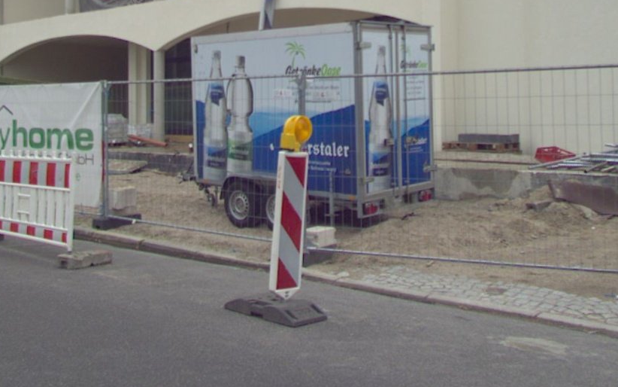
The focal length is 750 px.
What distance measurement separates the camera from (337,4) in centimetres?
1629

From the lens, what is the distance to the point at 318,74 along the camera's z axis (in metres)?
9.37

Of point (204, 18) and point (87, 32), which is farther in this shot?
point (87, 32)

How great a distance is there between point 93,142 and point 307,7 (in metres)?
7.91

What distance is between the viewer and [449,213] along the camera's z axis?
36.7ft

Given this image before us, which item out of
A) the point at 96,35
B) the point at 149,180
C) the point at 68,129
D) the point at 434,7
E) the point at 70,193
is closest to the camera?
the point at 70,193

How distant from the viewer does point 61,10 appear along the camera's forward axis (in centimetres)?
2718

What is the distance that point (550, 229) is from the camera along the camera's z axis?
954 cm

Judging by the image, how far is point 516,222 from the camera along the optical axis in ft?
32.6

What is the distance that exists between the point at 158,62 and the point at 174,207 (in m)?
8.98

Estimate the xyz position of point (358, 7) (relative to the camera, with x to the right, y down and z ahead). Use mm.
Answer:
(1087, -3880, 15982)

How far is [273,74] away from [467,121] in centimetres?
653

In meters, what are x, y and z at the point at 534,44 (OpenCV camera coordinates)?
(4.16, -2.68, 14.00)

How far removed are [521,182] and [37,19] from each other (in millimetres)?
20603

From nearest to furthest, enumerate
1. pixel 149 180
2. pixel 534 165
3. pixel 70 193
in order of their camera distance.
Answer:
1. pixel 70 193
2. pixel 534 165
3. pixel 149 180

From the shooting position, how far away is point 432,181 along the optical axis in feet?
33.5

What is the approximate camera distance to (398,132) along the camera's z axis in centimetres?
964

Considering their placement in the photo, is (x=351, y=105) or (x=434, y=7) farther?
(x=434, y=7)

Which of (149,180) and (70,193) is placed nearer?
(70,193)

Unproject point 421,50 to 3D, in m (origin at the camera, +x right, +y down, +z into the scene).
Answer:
(1.48, -1.84, 9.91)

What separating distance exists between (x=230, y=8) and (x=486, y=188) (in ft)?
29.2

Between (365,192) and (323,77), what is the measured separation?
1.78 meters

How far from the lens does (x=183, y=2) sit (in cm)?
1930
